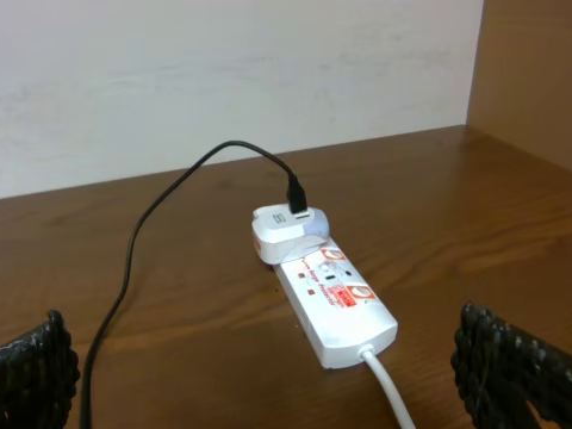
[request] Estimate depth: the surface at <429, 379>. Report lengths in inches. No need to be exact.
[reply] Around 11 in
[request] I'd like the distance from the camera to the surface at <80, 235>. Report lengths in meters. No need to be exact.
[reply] Around 0.45 m
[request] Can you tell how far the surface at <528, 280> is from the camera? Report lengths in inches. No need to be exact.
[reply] Around 14 in
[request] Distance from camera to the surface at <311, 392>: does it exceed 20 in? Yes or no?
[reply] No
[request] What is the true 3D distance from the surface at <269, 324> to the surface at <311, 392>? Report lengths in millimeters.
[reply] Around 70 mm
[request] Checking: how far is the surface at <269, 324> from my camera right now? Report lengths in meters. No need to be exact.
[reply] Around 0.32 m
